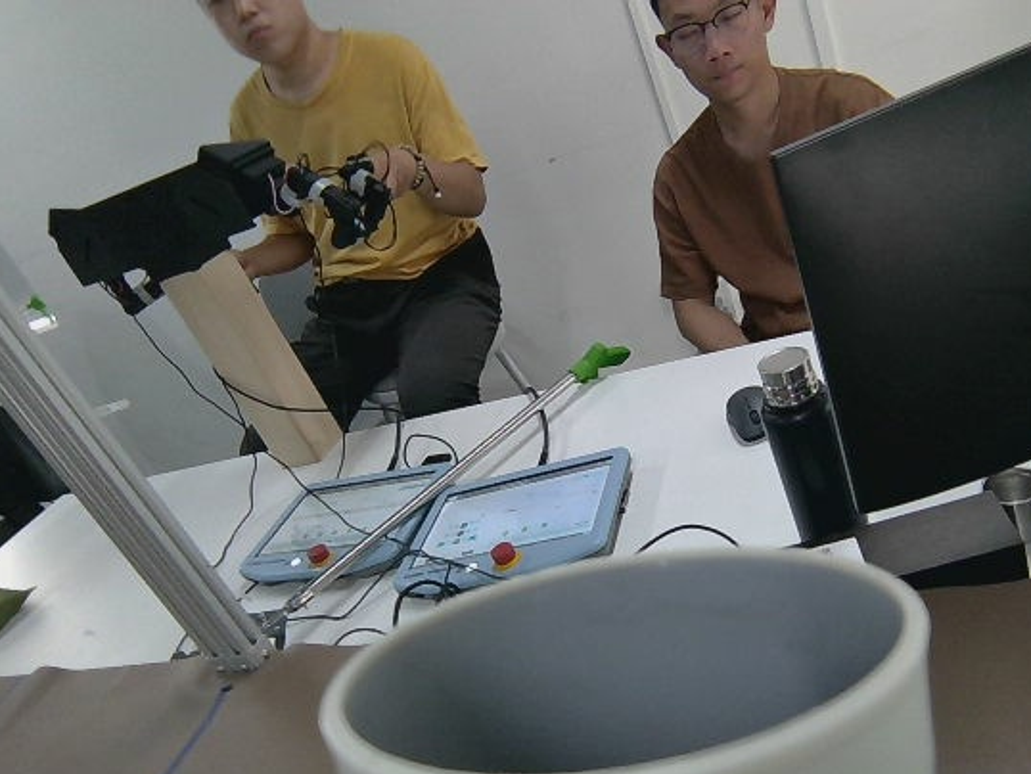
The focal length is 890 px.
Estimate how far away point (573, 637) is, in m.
0.16
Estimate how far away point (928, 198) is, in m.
0.60
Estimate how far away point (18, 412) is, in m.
0.78
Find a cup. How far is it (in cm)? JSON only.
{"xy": [667, 736], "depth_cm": 16.0}
